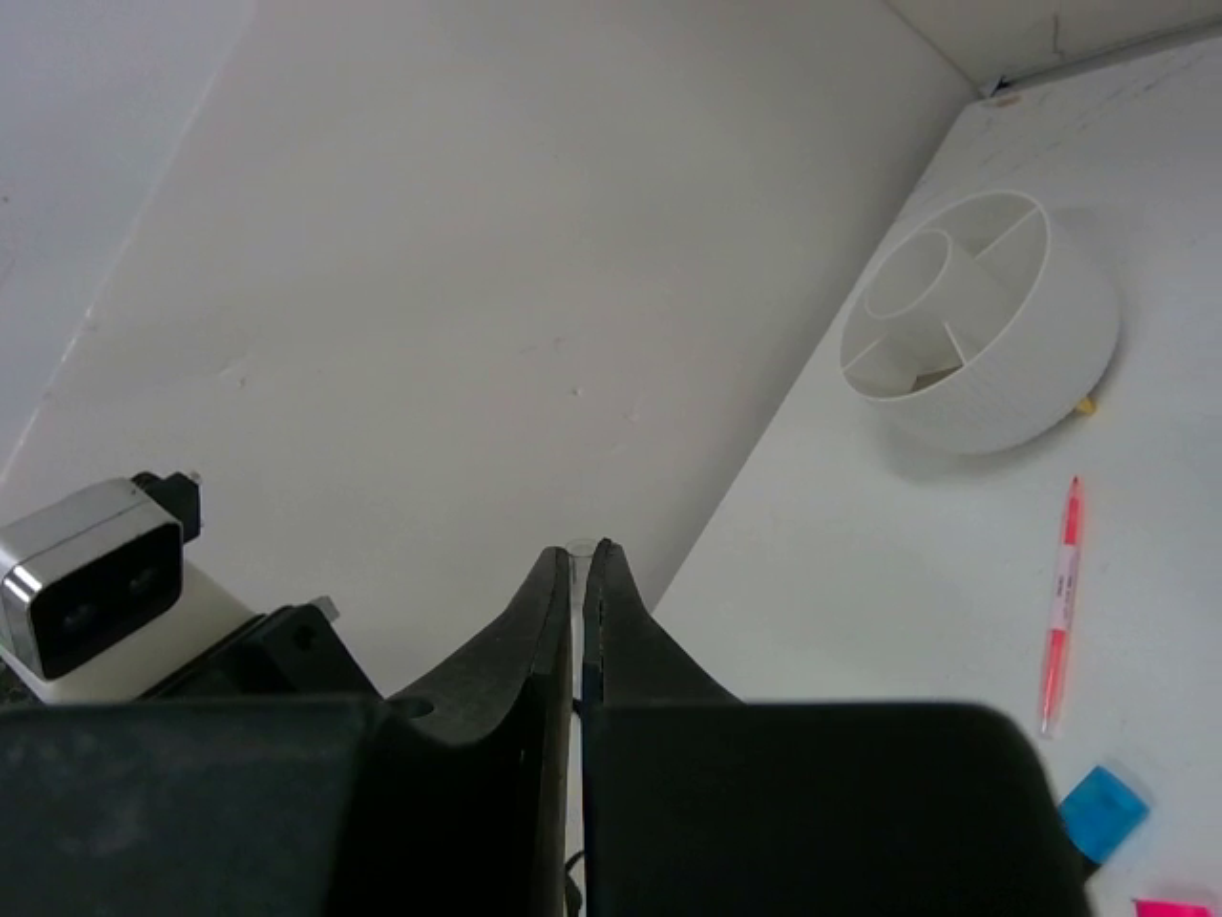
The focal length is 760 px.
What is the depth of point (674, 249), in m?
0.704
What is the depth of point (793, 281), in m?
0.740
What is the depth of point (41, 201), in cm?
57.6
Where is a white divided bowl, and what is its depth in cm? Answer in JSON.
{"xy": [982, 329], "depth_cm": 43.1}
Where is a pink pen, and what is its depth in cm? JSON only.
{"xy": [1072, 526], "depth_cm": 41.1}
